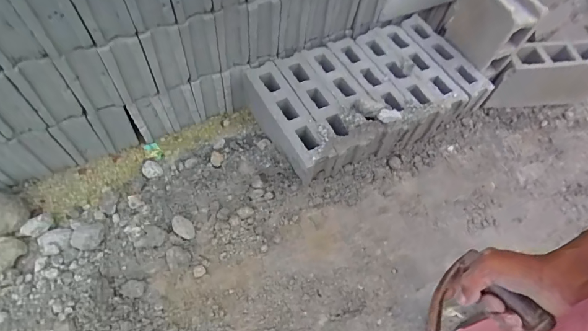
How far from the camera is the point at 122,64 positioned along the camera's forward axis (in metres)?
0.906

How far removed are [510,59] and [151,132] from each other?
1.246 meters

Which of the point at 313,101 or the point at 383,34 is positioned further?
the point at 383,34

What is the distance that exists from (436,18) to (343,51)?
22.00 inches

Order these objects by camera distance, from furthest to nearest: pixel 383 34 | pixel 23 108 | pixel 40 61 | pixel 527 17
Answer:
pixel 383 34 → pixel 527 17 → pixel 23 108 → pixel 40 61

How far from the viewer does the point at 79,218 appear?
1017 millimetres

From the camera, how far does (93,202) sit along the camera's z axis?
1039mm

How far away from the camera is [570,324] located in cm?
42.4

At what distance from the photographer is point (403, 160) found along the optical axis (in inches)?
47.45

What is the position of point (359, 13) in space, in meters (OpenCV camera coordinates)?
(0.229, -0.526, 1.210)

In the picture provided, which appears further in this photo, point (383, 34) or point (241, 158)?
point (383, 34)

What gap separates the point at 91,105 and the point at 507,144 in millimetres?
1393

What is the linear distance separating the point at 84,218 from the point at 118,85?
403mm

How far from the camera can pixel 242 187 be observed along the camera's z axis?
1.087 meters

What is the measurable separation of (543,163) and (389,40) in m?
0.724

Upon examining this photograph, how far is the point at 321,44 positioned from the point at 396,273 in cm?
78.5

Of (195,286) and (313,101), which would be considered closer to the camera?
(195,286)

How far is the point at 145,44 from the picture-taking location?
88.9 cm

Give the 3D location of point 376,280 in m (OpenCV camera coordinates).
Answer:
(0.232, 0.324, 0.983)

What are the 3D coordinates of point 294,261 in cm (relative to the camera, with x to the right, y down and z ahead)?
(0.3, 27.6, 100.0)

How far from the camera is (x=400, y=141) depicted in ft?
3.823

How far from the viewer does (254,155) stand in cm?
114.2

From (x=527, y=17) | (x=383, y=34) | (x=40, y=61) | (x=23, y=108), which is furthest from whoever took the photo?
(x=383, y=34)
